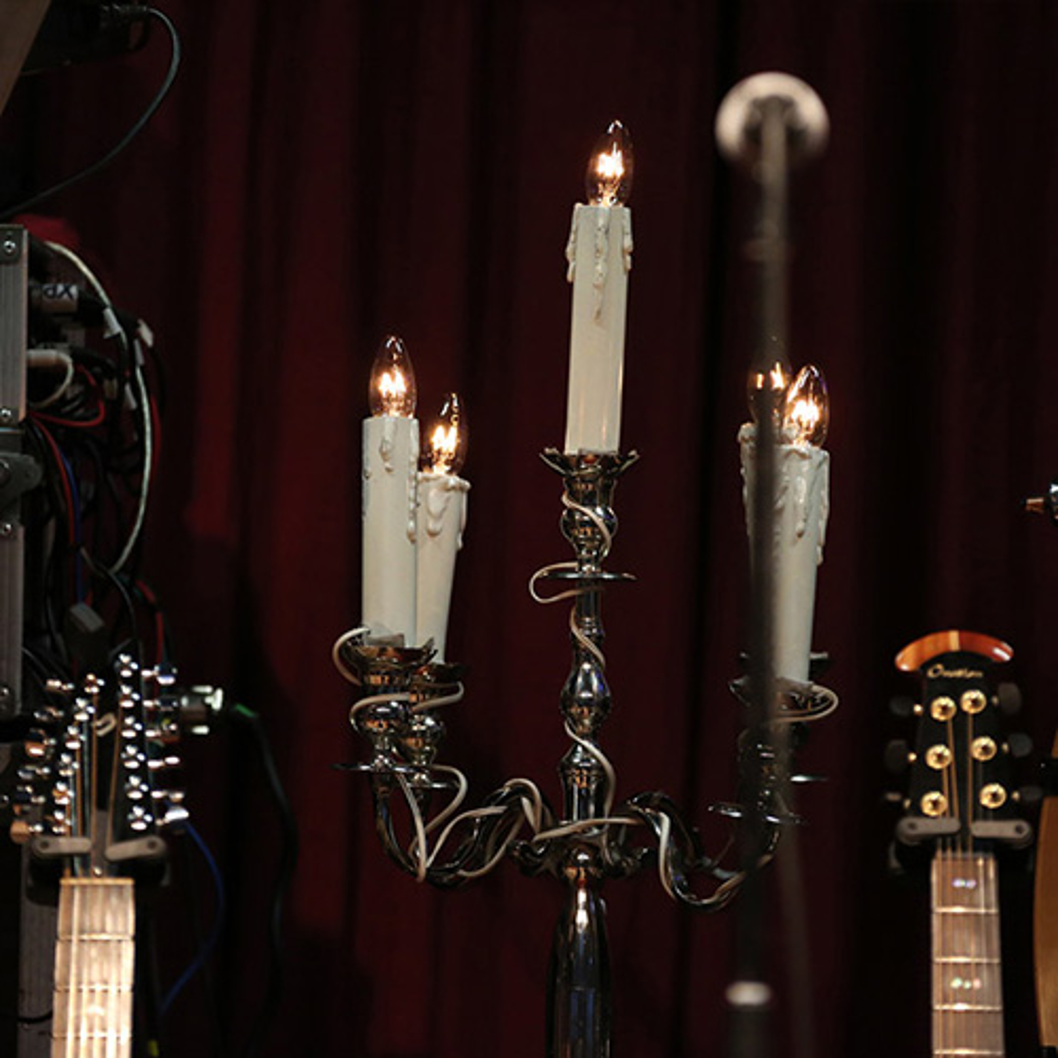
(1) I'm wondering whether the guitar headstock located at <959, 748> is less wide than 0.2 m.
Solution: Yes.
(2) please estimate depth for the guitar headstock located at <959, 748>
Answer in metres. A rough figure will do. Tell me briefly.
Solution: 1.9 m.
